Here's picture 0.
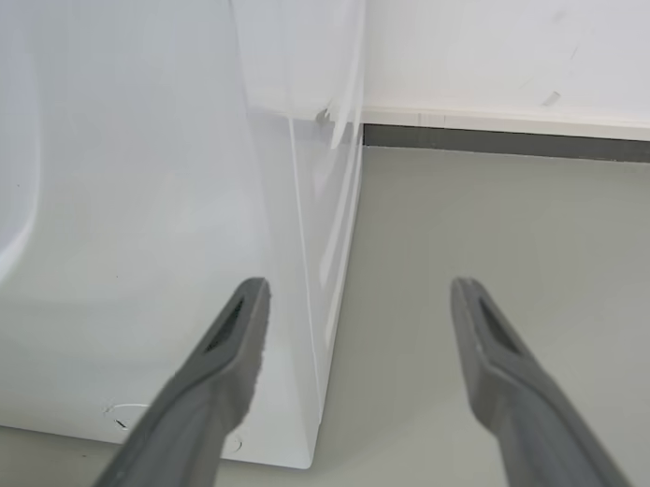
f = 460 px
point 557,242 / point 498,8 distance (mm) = 349
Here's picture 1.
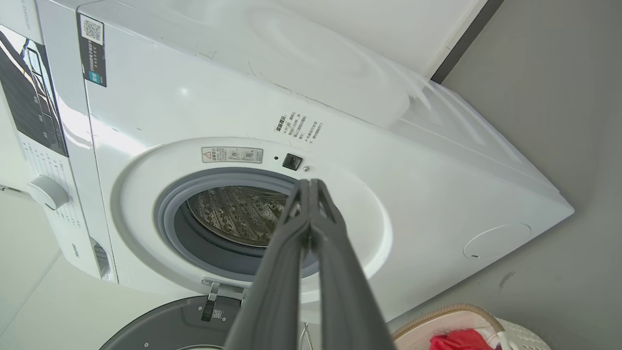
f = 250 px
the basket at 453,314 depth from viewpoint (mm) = 414
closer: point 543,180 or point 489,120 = point 543,180
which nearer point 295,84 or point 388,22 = point 295,84
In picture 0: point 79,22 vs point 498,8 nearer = point 79,22
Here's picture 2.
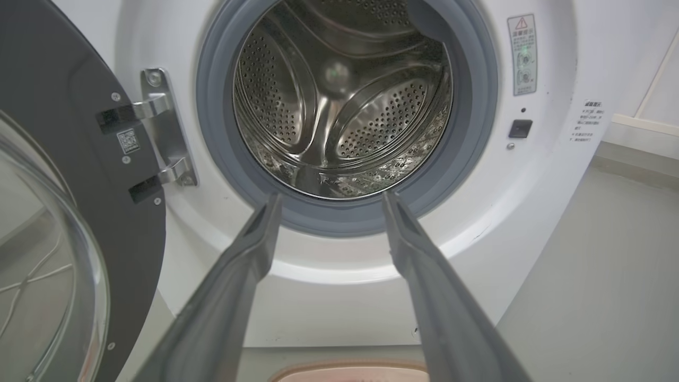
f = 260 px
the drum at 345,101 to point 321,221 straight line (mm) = 395
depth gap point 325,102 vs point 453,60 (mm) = 357
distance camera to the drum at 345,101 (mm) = 672
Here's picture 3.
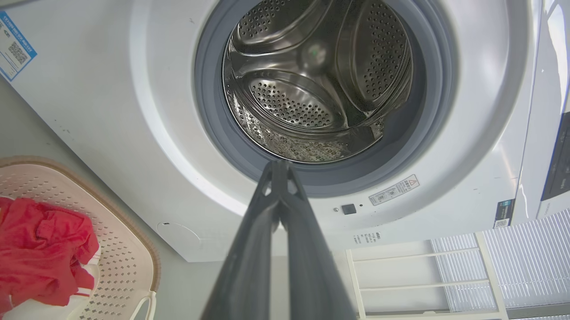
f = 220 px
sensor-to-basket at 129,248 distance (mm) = 384
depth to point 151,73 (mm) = 314
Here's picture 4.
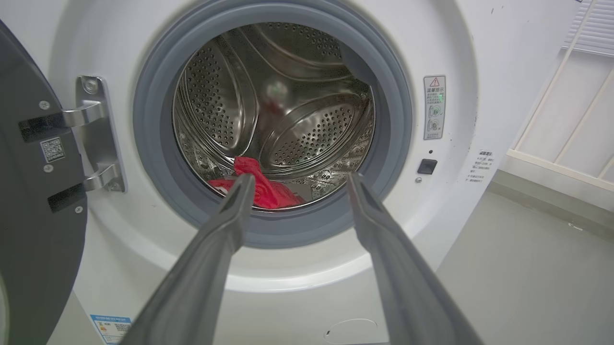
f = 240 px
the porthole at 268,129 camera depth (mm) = 686
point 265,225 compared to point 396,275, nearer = point 396,275
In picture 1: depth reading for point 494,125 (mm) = 612
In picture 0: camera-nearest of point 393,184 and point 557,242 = point 557,242
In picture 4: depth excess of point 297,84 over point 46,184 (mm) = 423
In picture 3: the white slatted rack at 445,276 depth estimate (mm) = 1869
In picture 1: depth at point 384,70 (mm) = 558
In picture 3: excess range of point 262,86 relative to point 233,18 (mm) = 441
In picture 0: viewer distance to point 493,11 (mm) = 668
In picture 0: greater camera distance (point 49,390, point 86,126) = point 49,390
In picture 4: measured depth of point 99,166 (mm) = 278
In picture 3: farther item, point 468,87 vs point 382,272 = point 382,272
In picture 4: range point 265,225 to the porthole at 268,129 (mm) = 359
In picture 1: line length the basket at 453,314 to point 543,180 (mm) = 290
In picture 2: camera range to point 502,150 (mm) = 327
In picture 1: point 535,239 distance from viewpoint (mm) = 454
